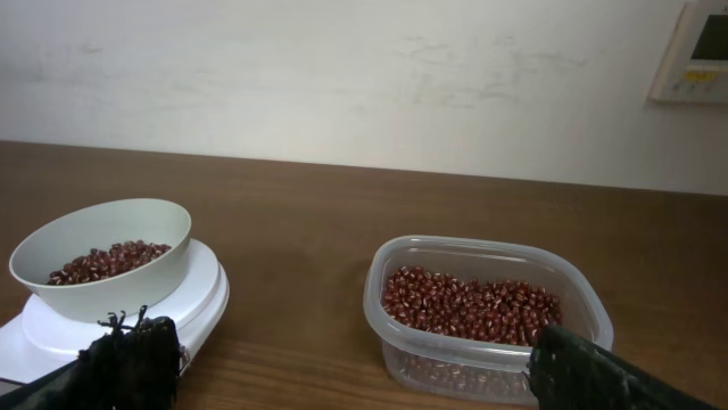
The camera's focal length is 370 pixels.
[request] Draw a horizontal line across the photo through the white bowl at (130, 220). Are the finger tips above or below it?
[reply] In the photo, the finger tips are below the white bowl at (130, 220).
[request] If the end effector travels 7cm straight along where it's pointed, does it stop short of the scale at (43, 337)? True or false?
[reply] True.
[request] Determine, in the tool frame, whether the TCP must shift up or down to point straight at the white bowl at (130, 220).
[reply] Move down.
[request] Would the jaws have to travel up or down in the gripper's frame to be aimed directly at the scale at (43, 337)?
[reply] Shift down.
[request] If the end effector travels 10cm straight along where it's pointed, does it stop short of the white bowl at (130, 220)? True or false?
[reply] True.
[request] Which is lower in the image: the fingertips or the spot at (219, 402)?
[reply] In the image, the spot at (219, 402) appears lower than the fingertips.
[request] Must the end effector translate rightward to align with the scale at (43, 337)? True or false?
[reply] False.
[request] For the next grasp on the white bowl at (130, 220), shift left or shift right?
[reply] From what I can see, left.
